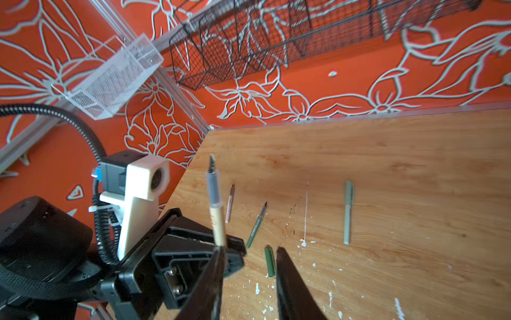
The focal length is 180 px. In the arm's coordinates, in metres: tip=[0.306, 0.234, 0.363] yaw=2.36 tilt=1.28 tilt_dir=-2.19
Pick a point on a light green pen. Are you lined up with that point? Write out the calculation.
Light green pen: pixel (348, 196)
Going straight down, the gripper lands at: (342, 314)
Gap right in the image ≈ 0.083 m
Gap up in the image ≈ 0.192 m
Image right, in the arm's axes = (cos(yaw), sin(yaw)) = (cos(2.36), sin(2.36)) = (-0.710, 0.704)
Image up, in the arm's axes = (-sin(yaw), cos(yaw)) = (-0.704, -0.710)
Move = gap right × image right + gap up × image up = 0.083 × (-0.710, 0.704) + 0.192 × (-0.704, -0.710) = (-0.194, -0.078) m
New position = tip + move = (0.306, 0.234) + (-0.194, -0.078) = (0.112, 0.156) m
Length of the move = √((-0.194)² + (-0.078)²) = 0.209 m
Lined up (within 0.02 m)? 0.209 ≥ 0.02, so no
